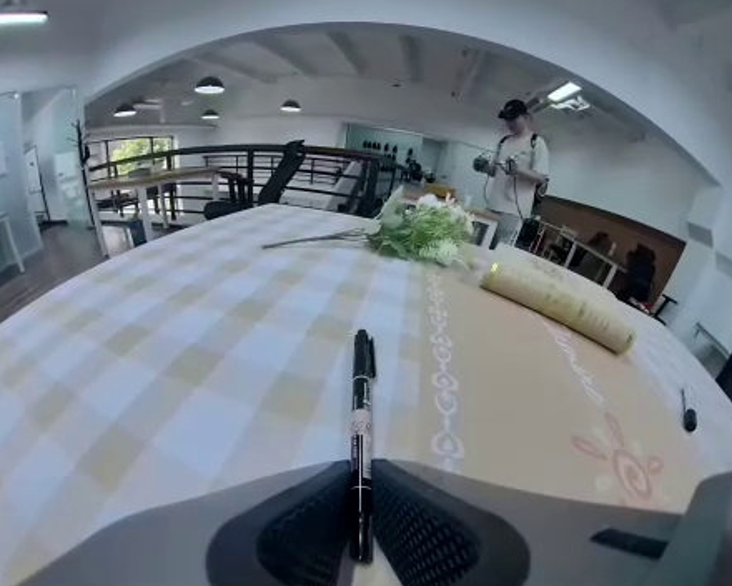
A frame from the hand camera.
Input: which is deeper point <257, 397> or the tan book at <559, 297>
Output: the tan book at <559, 297>
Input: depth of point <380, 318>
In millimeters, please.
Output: I'd say 231 mm.
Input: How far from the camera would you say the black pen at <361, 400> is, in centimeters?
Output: Close to 13.5 cm.
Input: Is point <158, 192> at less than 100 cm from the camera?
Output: No.
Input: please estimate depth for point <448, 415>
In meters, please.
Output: Looks like 0.144 m.
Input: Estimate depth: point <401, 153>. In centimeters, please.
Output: Looks like 454.7 cm.
